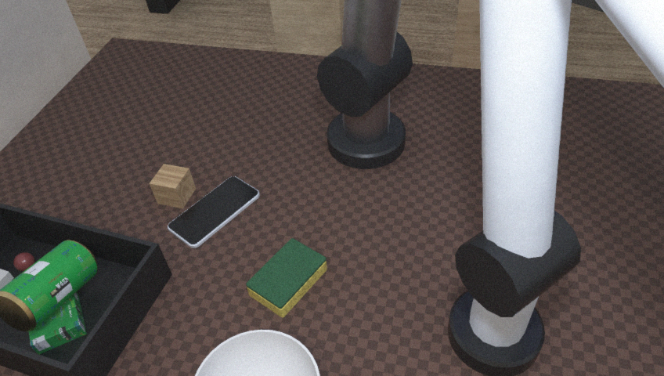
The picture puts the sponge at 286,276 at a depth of 774 mm.
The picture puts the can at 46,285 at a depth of 705 mm.
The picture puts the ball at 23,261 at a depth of 825 mm.
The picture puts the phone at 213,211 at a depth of 901 mm.
